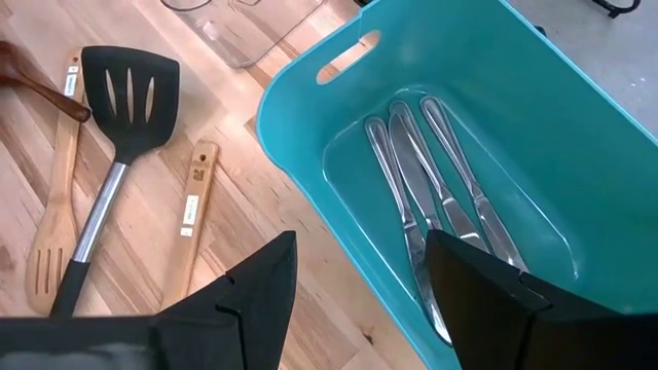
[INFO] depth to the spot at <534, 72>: 9 in
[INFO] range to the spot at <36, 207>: 14 in
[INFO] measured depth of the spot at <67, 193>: 14 in
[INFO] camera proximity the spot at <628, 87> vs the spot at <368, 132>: the spot at <368, 132>
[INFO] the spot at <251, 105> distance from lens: 14 in
